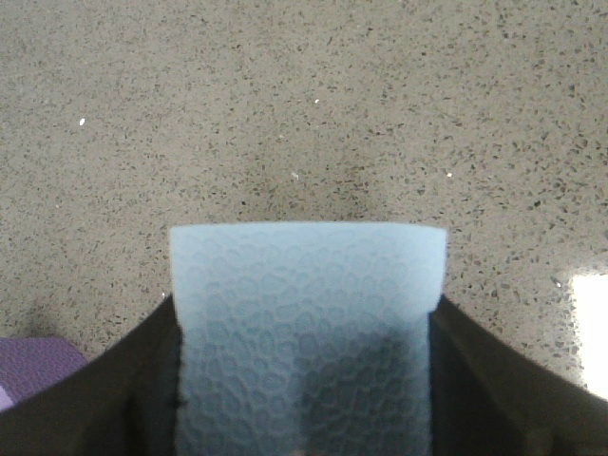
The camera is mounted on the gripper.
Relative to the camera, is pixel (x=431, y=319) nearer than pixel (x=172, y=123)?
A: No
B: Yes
B: Yes
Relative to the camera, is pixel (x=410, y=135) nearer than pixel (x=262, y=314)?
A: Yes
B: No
B: No
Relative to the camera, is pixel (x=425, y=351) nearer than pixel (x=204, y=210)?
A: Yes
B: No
A: Yes
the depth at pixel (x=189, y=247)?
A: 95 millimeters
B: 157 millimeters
A: 95 millimeters
